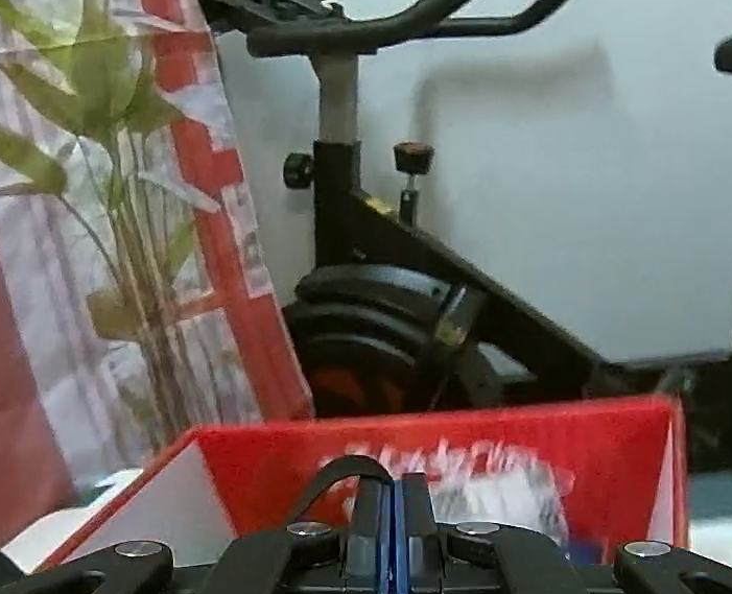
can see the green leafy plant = yes
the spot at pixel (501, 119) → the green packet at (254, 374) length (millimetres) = not in the image
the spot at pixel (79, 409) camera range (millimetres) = 757
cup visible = no
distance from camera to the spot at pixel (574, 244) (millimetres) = 1229
